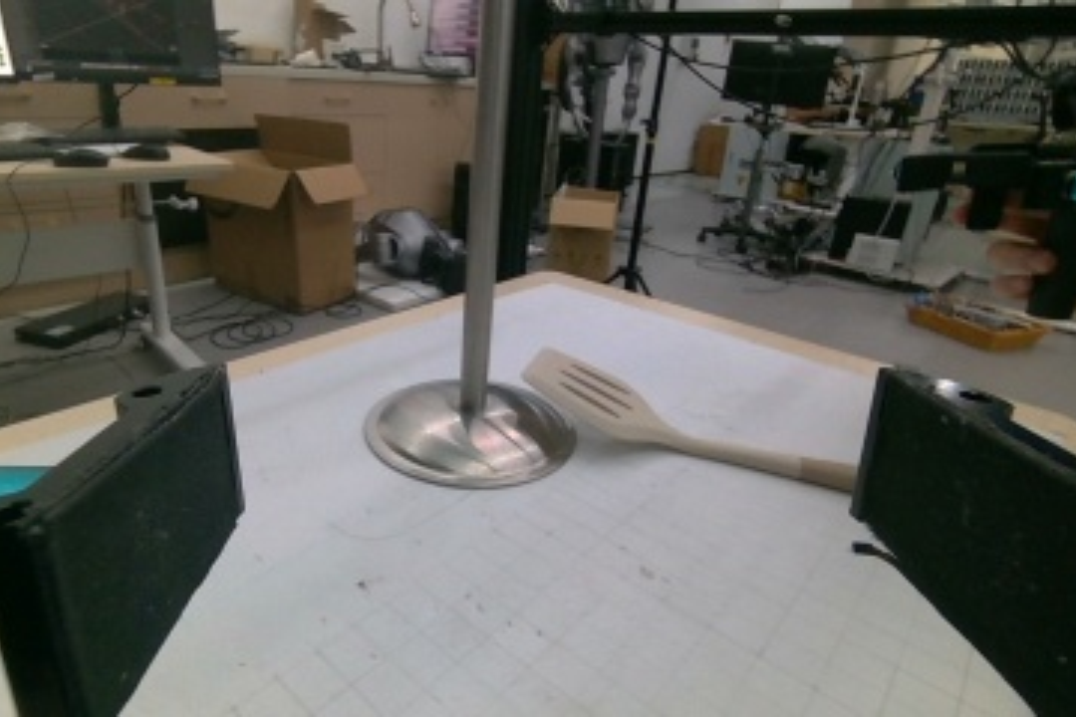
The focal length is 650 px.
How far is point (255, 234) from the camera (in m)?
2.261
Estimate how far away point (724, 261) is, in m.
3.434
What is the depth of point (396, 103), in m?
2.892
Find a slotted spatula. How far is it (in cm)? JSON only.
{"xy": [605, 404], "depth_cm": 45.4}
